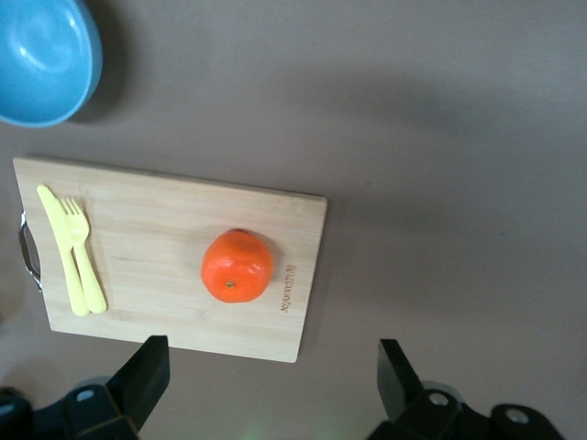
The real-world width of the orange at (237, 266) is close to 0.073 m.
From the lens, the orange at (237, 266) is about 0.350 m away.
